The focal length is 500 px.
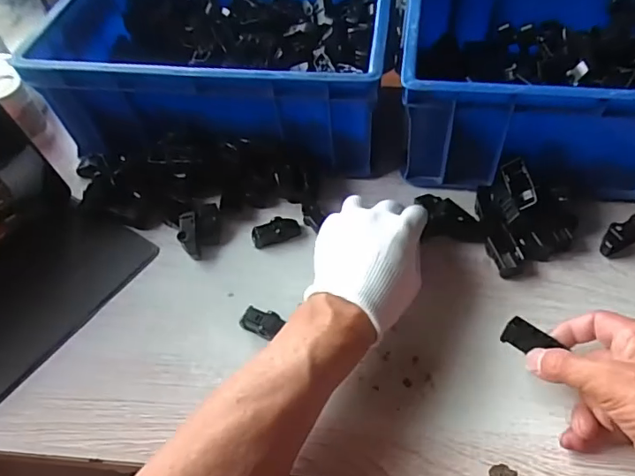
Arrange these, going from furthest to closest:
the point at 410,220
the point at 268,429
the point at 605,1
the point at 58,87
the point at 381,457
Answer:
the point at 605,1
the point at 58,87
the point at 410,220
the point at 381,457
the point at 268,429

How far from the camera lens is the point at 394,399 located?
381 mm

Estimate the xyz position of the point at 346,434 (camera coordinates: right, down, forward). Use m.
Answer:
(0.022, 0.143, 0.359)

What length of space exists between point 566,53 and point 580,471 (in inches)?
17.11

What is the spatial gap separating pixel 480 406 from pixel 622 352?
0.358 feet

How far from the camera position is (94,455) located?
1.234 feet

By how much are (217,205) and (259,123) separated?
9.1 centimetres

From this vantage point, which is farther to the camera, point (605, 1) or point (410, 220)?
point (605, 1)

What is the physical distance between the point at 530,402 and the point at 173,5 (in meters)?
0.59

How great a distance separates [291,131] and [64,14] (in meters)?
0.27

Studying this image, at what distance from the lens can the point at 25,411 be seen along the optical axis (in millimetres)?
415

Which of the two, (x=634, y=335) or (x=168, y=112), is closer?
(x=634, y=335)

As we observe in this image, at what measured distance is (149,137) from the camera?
529 millimetres

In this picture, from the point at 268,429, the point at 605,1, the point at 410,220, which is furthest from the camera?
the point at 605,1

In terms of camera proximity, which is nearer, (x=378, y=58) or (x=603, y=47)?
(x=378, y=58)

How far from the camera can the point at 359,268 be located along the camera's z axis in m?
0.38

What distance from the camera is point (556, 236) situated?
437 millimetres

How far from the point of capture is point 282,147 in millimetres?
491

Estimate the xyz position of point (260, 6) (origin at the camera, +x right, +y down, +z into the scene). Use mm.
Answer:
(-67, -281, 612)

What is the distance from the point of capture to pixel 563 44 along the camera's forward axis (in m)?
0.55

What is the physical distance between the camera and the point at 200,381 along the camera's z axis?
1.342 ft

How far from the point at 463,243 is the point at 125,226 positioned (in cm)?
33.1

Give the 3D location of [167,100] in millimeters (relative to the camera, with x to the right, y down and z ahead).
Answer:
(-141, -131, 487)
